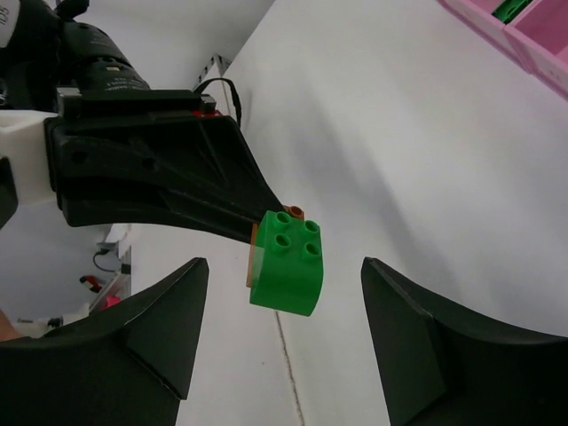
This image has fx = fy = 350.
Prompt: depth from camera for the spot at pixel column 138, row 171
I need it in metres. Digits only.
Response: 0.186

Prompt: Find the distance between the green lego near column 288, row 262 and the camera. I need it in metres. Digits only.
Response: 0.168

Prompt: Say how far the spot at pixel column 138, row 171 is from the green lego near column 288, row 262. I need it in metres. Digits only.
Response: 0.094

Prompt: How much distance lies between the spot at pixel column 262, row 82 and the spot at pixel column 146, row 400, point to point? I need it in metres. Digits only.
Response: 0.650

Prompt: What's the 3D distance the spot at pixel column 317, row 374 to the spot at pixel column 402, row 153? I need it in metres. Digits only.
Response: 0.279

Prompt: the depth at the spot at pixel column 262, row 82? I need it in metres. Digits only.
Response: 0.662

